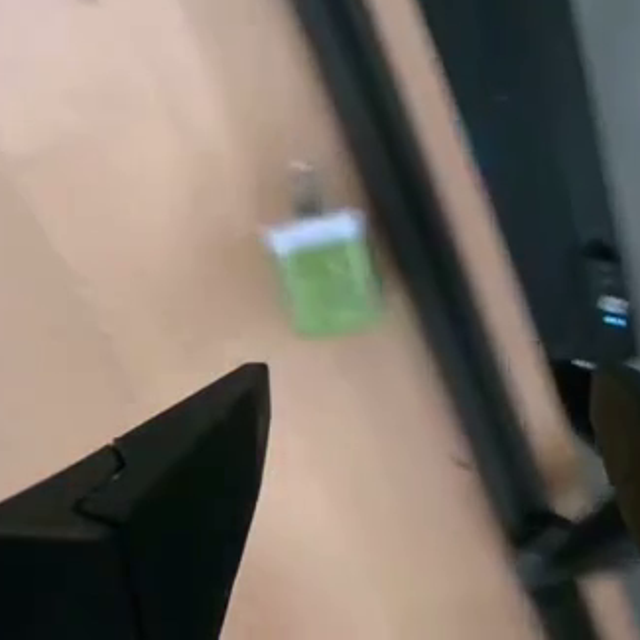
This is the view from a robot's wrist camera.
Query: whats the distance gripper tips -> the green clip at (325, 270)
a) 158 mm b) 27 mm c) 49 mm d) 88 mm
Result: d
